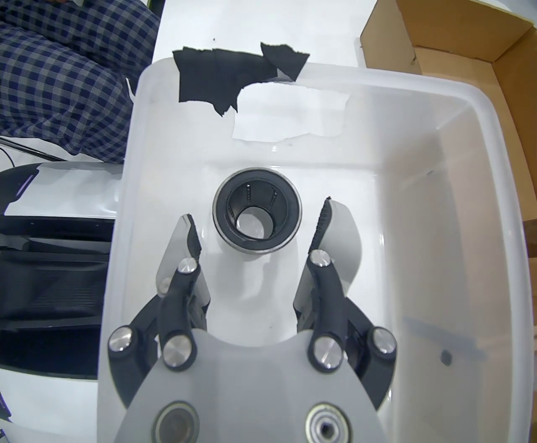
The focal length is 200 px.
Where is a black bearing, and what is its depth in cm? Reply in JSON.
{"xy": [256, 246], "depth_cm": 11.1}
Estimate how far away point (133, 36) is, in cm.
34.2
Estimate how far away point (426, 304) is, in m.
0.14
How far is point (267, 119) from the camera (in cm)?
17.6
